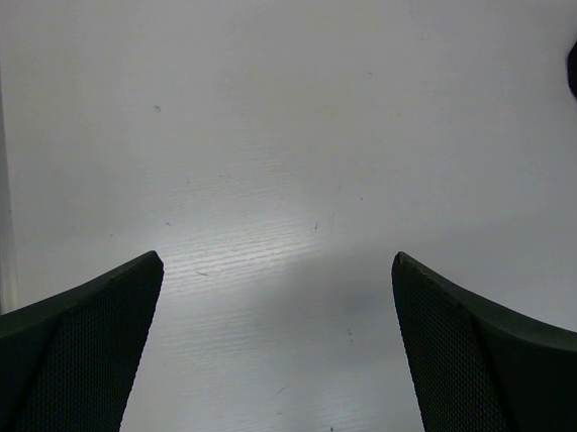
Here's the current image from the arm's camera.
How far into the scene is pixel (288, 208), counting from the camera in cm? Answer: 37.8
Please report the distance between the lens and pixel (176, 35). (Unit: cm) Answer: 40.0
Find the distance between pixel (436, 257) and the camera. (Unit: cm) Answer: 37.0
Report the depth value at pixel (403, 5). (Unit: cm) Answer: 40.2
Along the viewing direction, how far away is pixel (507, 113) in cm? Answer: 38.7
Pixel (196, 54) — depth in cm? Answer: 39.8
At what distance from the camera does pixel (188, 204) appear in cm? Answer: 38.0
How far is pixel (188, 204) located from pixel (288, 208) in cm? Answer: 9.6
